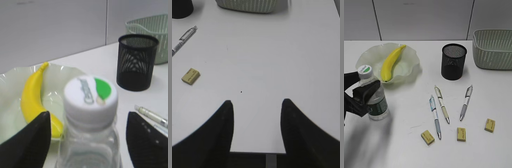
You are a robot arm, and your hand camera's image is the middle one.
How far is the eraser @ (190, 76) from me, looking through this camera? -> Approx. 35.1 cm
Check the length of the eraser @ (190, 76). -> Approx. 3.4 cm
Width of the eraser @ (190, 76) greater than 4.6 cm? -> Nope
